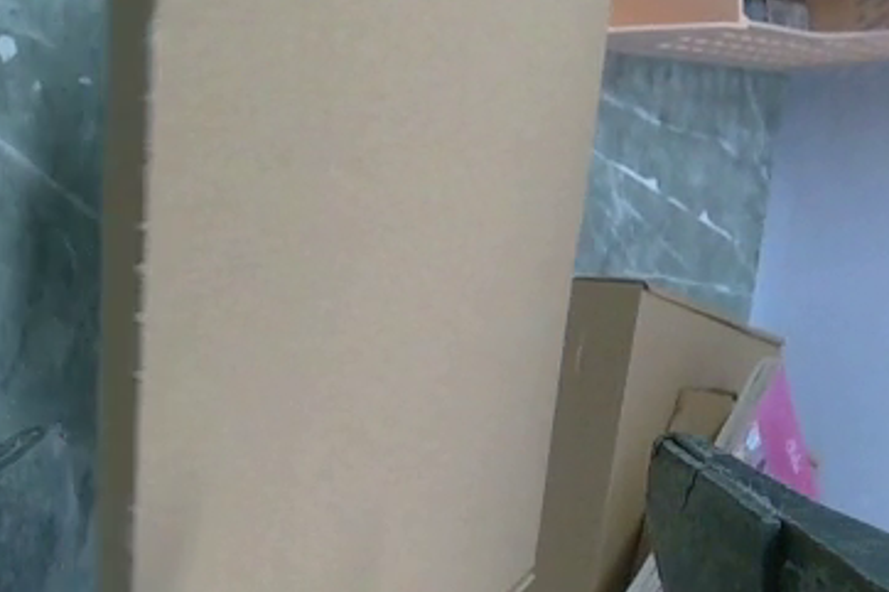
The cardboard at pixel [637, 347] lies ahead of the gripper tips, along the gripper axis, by 0.225 meters.
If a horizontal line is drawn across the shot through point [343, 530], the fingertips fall above it.
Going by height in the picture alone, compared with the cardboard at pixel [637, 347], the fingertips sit lower.
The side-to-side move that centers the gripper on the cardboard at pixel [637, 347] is 0.125 meters to the right.
